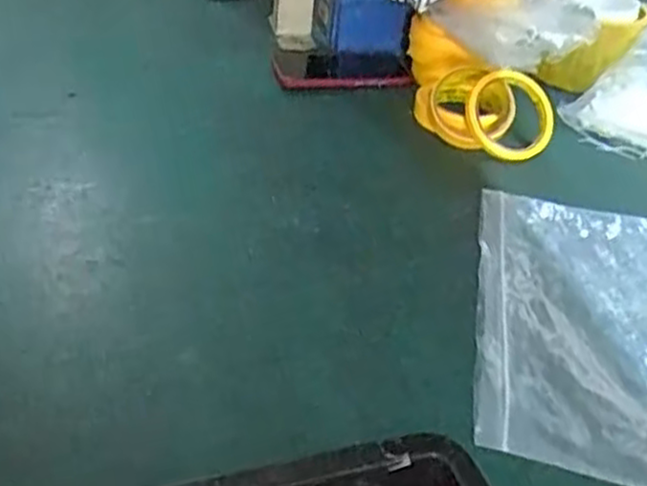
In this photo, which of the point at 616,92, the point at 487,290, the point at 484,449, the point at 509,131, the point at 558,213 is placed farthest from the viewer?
the point at 616,92

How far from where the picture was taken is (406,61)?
38.89 inches

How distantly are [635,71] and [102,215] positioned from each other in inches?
25.18

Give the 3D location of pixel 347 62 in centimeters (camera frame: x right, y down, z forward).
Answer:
(3.2, -24.3, 100.0)

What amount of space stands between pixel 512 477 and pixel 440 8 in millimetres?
583

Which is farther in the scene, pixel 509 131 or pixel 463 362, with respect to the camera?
pixel 509 131

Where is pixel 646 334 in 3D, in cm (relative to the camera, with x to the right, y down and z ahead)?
(24.2, 6.7, 58.8)

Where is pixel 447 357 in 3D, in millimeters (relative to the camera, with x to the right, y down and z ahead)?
(87, 81, 546)

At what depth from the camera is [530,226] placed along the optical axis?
0.676 m

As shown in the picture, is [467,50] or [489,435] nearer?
[489,435]

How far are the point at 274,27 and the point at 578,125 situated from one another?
445mm

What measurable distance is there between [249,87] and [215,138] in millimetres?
214

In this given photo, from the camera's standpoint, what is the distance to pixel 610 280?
0.639 meters

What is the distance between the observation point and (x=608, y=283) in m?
0.635

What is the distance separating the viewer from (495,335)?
56.3cm

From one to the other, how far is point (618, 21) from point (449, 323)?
0.541 meters

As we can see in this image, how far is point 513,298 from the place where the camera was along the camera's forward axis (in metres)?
0.600

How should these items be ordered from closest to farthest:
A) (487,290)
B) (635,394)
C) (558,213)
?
1. (635,394)
2. (487,290)
3. (558,213)

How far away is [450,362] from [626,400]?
117mm

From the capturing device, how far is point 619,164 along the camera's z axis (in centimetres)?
82.3

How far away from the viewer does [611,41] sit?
917 millimetres

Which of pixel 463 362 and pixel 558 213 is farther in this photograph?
pixel 558 213

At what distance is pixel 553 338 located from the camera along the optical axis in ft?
1.865
